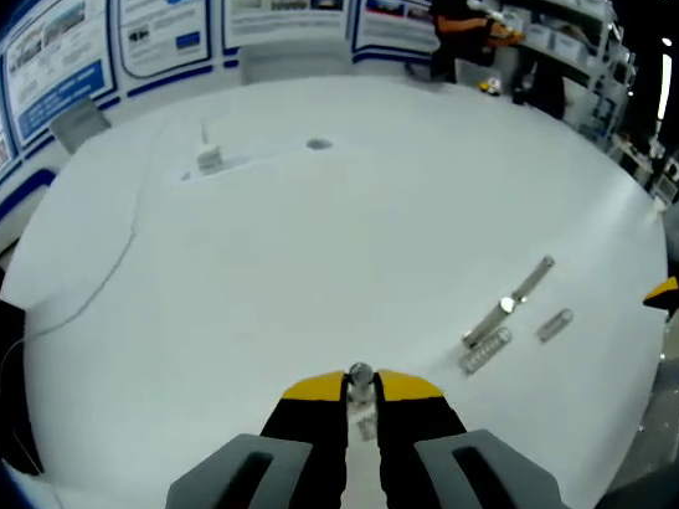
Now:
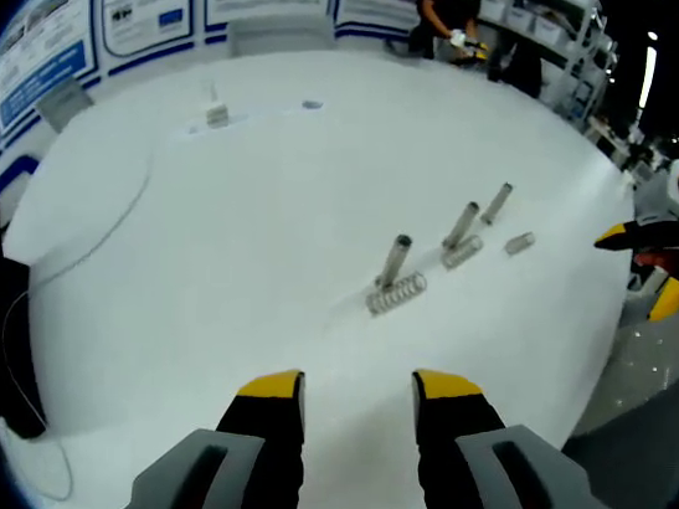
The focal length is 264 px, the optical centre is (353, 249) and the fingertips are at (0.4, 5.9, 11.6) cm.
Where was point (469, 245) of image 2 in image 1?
[496, 339]
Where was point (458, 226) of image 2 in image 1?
[485, 324]
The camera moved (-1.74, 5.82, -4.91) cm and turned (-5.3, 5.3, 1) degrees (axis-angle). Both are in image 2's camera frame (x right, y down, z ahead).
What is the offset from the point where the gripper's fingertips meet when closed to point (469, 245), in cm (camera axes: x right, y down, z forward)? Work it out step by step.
Same point in image 1: (496, 339)
Lens distortion: too large to triangulate
Depth ~ 25.4 cm
Right of the camera ~ 12.0 cm
Down from the camera ~ -0.5 cm
From the fingertips = (right, down, depth) - fingertips = (12.0, -0.5, 25.4) - (0.4, 5.9, 11.6) = (11.6, -6.4, 13.8) cm
Between the fingers? no
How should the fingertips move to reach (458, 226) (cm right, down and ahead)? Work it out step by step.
Same point in image 1: (485, 324)
Lens distortion: too large to triangulate
Depth ~ 23.1 cm
Right of the camera ~ 9.7 cm
Down from the camera ~ -2.1 cm
From the fingertips = (right, down, depth) - fingertips = (9.7, -2.1, 23.1) - (0.4, 5.9, 11.6) = (9.3, -8.0, 11.5) cm
Between the fingers? no
